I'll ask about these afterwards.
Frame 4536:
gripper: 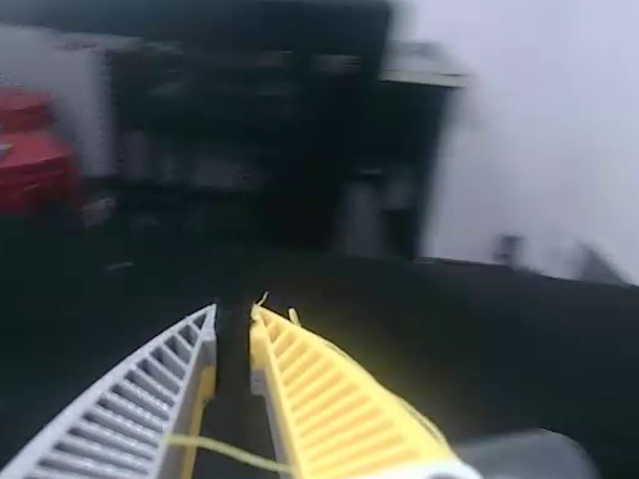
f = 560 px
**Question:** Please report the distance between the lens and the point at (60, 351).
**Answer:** 349 millimetres.

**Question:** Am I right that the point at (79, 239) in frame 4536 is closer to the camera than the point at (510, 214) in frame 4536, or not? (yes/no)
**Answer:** Yes.

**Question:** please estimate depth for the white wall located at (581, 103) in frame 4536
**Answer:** 1397 millimetres.

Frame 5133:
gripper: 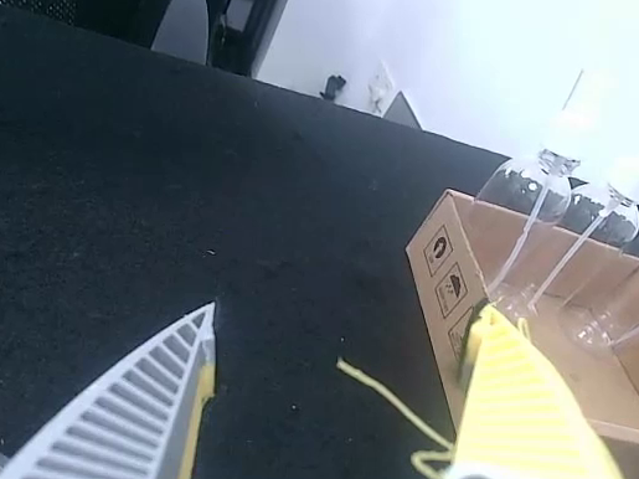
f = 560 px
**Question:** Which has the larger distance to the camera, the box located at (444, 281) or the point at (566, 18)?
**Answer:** The point at (566, 18).

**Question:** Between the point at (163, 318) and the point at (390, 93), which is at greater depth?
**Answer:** The point at (390, 93).

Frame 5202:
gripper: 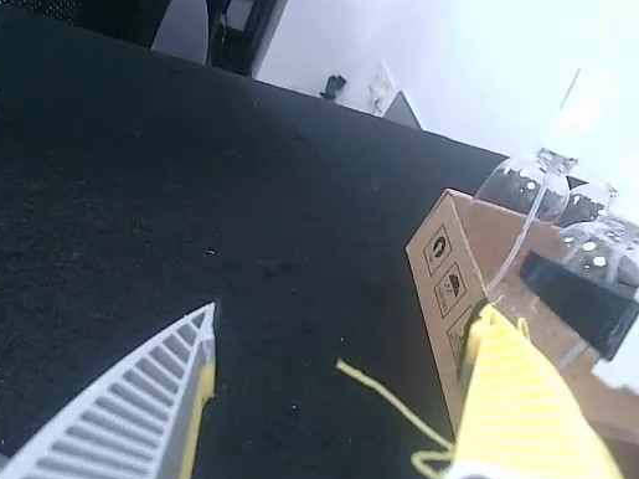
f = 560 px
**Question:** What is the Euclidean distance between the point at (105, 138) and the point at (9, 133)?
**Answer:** 53 millimetres.

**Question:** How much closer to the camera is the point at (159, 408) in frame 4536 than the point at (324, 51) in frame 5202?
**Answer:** 1646 millimetres.

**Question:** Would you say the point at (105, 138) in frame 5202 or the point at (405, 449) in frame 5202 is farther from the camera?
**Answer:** The point at (105, 138) in frame 5202.

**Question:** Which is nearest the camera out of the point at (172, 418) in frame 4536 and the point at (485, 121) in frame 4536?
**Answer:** The point at (172, 418) in frame 4536.

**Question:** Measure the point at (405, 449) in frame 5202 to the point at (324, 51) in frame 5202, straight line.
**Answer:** 1624 millimetres.

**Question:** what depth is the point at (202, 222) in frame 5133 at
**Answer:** 320 millimetres.

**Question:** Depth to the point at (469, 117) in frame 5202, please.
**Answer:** 1246 millimetres.

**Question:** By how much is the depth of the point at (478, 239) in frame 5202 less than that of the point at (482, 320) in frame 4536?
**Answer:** 91 millimetres.

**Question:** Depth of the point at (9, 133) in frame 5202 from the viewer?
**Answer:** 309 millimetres.

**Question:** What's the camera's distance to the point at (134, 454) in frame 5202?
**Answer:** 80 millimetres.

